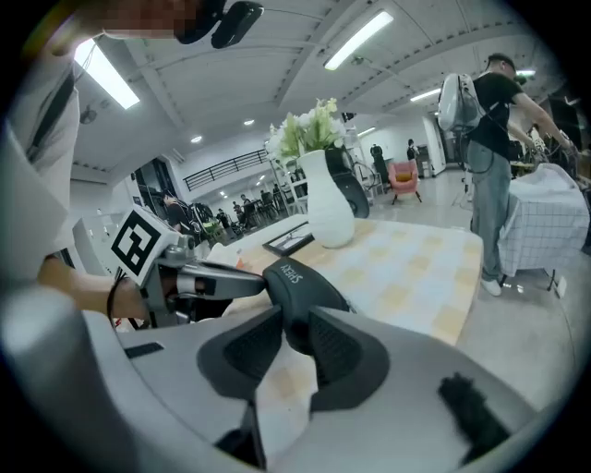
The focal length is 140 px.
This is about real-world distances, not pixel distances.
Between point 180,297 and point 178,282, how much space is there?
0.020 metres

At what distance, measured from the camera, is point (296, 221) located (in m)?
0.657

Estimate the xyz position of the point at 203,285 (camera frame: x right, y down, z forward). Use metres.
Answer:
(-0.105, 0.054, 0.133)

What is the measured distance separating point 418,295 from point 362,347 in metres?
0.136

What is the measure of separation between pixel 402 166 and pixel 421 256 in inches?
135.41

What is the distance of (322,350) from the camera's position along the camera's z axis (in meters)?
0.081

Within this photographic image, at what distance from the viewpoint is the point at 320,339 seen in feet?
0.277

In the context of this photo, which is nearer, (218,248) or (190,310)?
(190,310)

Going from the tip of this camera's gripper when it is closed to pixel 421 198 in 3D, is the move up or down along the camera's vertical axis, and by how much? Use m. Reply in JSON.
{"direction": "up", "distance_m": 0.922}

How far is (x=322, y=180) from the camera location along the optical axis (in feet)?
0.864

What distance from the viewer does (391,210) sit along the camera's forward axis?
7.979 feet

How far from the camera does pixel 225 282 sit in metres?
0.144

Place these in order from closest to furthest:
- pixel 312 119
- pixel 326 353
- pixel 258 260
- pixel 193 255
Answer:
pixel 326 353, pixel 193 255, pixel 312 119, pixel 258 260

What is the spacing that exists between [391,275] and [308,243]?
0.232 meters

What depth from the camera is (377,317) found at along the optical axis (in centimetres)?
12.8

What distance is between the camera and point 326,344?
0.079 meters

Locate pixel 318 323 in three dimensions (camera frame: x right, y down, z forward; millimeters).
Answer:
(14, 61, 89)

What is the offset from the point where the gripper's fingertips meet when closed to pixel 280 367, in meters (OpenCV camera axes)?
(-0.011, 0.082, 0.007)

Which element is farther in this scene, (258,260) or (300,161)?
(258,260)

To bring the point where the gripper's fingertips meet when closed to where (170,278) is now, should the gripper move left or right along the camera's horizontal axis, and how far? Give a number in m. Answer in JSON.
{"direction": "left", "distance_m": 0.133}

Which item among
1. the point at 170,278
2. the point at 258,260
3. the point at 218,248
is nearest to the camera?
the point at 170,278

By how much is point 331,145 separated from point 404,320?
31.4 cm

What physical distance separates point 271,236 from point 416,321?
20.41 inches

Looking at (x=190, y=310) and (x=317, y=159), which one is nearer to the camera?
(x=190, y=310)

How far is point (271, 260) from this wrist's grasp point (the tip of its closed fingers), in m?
0.259

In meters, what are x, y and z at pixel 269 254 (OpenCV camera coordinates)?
(-0.085, 0.050, 0.405)

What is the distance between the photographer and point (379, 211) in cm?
261.2
